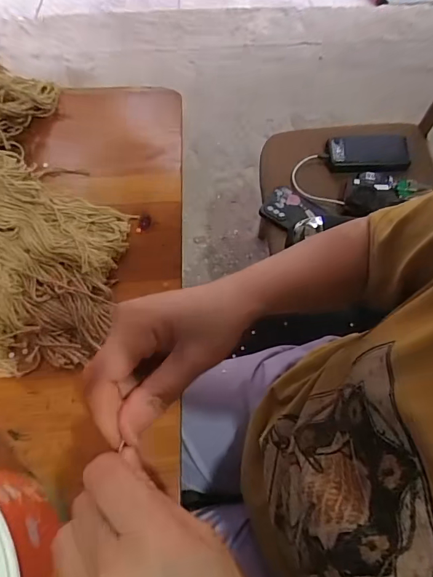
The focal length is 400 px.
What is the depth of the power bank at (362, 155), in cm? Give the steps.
Edges: (326, 154), (409, 152)
Actual size ≈ 16.4 cm
Size in the image = √((409 - 326)² + (154 - 152)²) = 83 px
Depth = focal length × actual size / size in the image = 400 × 16.4 / 83 = 79.0 cm
